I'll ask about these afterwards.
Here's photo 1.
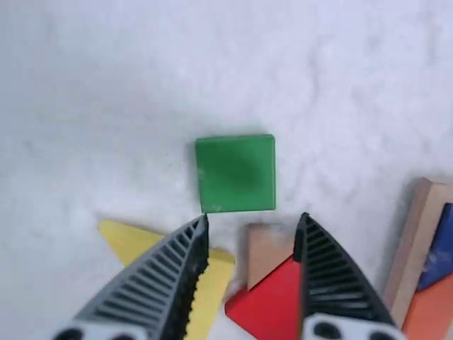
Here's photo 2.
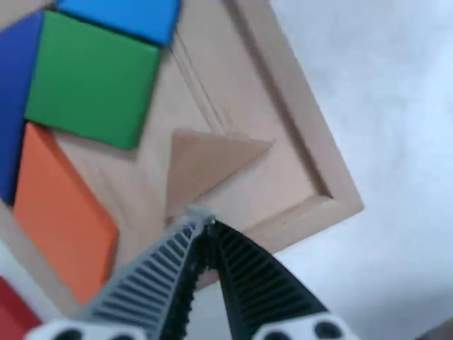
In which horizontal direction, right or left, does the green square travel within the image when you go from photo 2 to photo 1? right
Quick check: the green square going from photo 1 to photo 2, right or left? left
